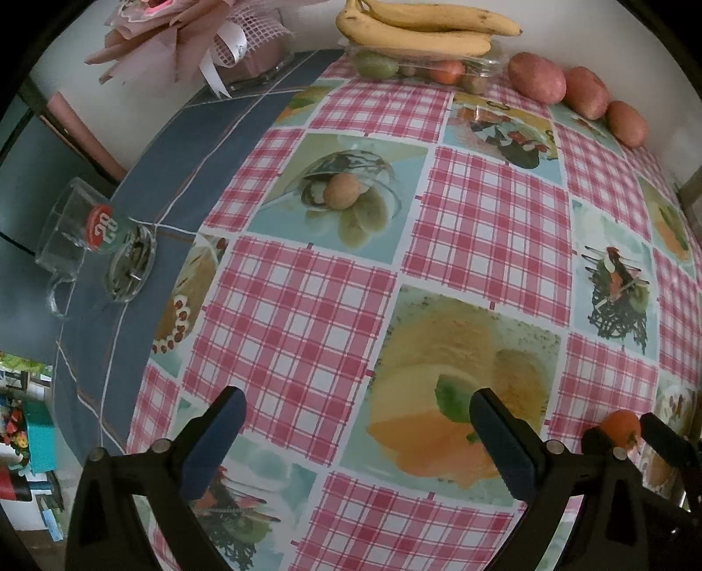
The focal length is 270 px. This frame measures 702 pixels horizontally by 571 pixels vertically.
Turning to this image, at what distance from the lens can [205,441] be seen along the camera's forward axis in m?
0.069

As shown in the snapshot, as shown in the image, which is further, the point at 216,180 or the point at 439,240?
the point at 216,180

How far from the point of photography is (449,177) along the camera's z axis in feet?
0.588

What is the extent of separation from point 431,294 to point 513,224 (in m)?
0.086

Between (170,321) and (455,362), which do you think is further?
(170,321)

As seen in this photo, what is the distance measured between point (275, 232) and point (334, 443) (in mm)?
147

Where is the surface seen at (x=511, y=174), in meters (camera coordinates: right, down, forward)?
(0.128, -0.111, 0.174)

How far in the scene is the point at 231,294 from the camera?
0.579 ft

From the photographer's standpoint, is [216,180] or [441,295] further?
[216,180]

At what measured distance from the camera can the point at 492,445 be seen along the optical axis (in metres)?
0.081

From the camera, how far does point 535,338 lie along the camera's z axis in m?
0.142

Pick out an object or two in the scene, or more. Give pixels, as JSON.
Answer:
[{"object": "pink bouquet", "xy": [175, 31]}, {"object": "glass mug", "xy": [74, 232]}]

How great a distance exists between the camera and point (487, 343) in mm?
146

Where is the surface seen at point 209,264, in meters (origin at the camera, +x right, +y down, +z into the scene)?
(-0.114, -0.035, 0.187)

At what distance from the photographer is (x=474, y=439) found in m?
0.132

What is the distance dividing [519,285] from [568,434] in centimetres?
10.7

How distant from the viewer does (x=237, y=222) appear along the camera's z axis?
0.635 feet

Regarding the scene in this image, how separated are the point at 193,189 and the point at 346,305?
206mm
